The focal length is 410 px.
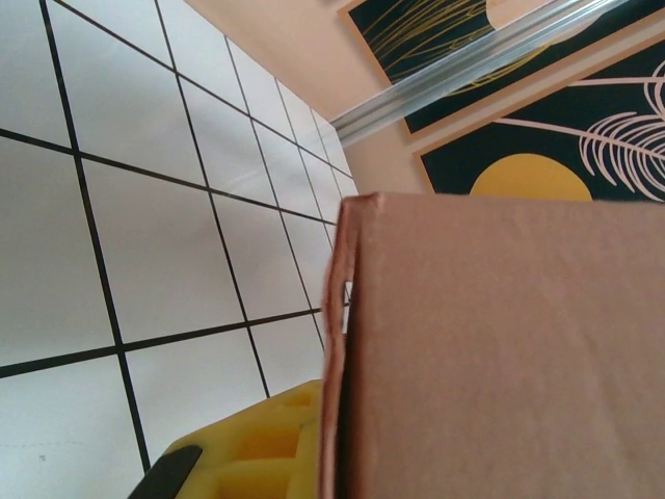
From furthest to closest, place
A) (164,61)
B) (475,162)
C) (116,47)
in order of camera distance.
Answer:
(475,162), (164,61), (116,47)

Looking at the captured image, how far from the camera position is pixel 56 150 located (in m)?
0.194

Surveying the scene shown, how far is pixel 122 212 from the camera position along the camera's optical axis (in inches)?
8.52

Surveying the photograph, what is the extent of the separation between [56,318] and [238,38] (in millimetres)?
384

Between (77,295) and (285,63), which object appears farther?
(285,63)

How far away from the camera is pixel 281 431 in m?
0.071

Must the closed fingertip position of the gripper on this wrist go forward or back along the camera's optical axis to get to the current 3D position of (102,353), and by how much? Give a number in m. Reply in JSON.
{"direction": "forward", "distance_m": 0.084}

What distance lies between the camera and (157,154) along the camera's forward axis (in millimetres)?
259

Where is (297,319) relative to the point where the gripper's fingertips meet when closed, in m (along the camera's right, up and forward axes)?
(-0.029, -0.022, 0.246)

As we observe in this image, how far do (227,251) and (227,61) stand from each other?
0.222 m

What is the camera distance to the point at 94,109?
0.225m

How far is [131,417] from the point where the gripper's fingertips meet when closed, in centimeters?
12.8

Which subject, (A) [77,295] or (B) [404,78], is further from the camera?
(B) [404,78]

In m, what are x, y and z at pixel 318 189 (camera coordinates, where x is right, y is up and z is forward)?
(-0.015, 0.076, 0.503)

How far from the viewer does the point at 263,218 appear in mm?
353

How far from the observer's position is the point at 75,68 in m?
0.223

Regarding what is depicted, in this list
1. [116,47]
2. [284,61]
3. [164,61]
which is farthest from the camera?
[284,61]

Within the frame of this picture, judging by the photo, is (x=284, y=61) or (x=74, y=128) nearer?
(x=74, y=128)

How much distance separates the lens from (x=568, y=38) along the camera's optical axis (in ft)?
2.063

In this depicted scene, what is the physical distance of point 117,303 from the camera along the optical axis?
19.4cm

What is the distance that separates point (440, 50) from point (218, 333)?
583 mm

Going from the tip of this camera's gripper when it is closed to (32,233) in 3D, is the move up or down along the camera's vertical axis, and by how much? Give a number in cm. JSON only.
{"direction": "up", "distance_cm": 4.2}

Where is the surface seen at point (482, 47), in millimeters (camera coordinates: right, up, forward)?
(242, 325, 649)

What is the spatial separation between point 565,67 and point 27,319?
0.741 m

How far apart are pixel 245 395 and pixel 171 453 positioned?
19.7cm

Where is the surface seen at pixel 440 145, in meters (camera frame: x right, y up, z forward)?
(0.185, 0.180, 0.693)

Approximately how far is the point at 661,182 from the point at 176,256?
0.658 meters
